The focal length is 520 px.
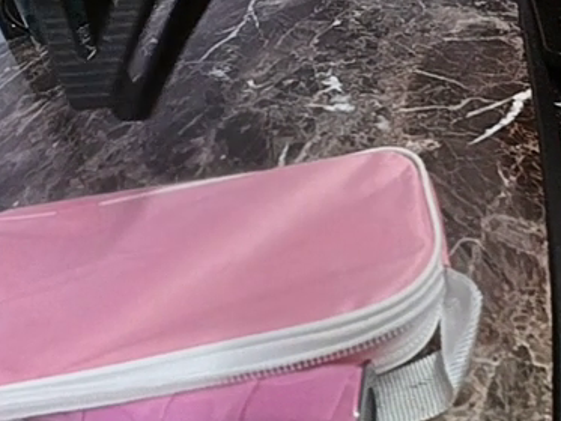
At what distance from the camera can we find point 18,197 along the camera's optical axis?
29.2 centimetres

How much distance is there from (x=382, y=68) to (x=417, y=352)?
7.77 inches

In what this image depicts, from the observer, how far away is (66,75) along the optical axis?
149 millimetres

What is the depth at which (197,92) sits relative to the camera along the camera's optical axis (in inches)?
12.82

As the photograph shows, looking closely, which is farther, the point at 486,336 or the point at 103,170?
the point at 103,170

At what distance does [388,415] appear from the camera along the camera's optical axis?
0.440ft

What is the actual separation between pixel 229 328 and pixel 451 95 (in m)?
0.178

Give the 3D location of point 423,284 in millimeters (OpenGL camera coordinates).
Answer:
(37, -19, -129)

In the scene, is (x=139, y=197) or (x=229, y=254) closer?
(x=229, y=254)

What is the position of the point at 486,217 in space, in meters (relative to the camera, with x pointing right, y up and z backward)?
(0.077, -0.002, -0.182)

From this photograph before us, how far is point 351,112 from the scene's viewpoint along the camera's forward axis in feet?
0.854

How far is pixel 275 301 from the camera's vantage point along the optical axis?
0.142 meters

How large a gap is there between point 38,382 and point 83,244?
84mm

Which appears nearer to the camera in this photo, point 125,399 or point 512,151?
point 125,399

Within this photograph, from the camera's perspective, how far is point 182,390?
0.127 meters

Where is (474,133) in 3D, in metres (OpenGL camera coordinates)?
(0.088, 0.036, -0.222)

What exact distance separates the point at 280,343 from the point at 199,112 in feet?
0.678

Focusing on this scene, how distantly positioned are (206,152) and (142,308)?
0.120 metres

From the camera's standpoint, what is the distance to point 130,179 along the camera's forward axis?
267mm

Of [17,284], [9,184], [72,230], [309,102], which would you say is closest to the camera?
[17,284]

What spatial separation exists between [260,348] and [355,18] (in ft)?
0.975

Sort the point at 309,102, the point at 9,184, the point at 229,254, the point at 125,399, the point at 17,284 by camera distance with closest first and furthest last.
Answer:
the point at 125,399 < the point at 229,254 < the point at 17,284 < the point at 309,102 < the point at 9,184

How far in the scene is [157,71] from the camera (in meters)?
0.159
